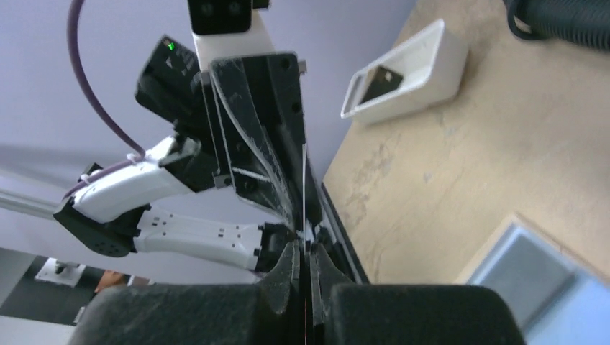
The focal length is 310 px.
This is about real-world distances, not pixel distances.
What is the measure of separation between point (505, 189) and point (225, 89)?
0.293m

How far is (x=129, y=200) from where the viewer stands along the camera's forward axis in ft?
1.336

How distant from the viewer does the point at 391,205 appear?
492 mm

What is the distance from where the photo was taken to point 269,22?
66.0 centimetres

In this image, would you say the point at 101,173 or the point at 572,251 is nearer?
the point at 572,251

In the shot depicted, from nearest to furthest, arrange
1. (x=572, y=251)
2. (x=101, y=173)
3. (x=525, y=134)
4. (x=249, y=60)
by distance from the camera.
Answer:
1. (x=249, y=60)
2. (x=572, y=251)
3. (x=525, y=134)
4. (x=101, y=173)

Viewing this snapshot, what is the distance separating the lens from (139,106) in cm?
69.1

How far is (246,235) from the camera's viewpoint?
52.6 cm

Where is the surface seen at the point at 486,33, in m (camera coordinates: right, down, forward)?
(0.242, -0.198, 0.425)

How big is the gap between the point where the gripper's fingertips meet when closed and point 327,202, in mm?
576

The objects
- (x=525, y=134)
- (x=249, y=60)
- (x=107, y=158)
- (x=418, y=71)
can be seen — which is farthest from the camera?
(x=107, y=158)

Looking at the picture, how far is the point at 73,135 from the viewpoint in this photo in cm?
73.6

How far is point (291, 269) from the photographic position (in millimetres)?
98

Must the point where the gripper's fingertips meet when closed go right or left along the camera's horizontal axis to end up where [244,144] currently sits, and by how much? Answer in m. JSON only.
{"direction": "left", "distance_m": 0.045}

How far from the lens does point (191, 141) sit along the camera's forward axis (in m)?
0.341

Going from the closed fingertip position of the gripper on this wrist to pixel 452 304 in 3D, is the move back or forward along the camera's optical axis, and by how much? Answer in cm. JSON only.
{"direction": "back", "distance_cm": 11.7}

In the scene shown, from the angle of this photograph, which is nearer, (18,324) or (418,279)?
(418,279)

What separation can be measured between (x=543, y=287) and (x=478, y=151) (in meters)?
0.172

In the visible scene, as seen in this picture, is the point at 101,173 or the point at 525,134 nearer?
the point at 525,134

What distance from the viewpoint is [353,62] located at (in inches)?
28.14

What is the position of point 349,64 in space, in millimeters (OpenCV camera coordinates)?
(88, -259, 717)

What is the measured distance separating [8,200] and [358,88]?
0.895m

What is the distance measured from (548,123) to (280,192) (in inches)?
11.13

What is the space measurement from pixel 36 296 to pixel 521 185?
4.706ft

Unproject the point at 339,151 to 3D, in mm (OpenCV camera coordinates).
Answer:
(69, -62, 759)

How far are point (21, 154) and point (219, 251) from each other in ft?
2.074

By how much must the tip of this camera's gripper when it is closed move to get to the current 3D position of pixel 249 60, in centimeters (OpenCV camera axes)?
(-3.9, -10.5, 6.3)
